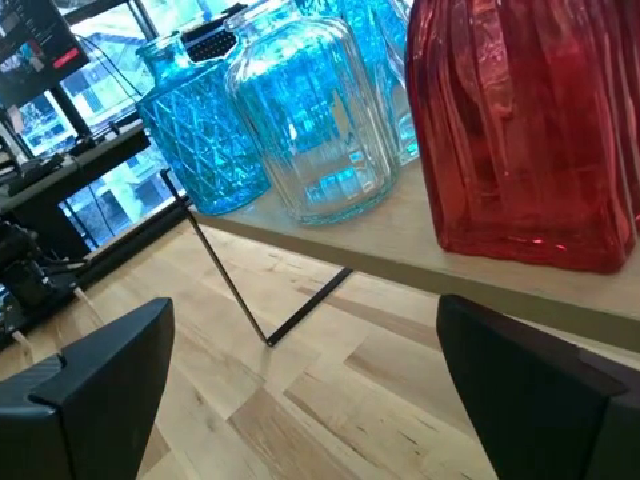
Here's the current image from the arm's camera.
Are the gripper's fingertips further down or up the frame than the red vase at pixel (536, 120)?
down
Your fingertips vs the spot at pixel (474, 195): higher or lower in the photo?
lower
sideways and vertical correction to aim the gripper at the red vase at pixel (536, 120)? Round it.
2 inches right, then 2 inches up
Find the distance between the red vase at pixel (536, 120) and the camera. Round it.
4 inches
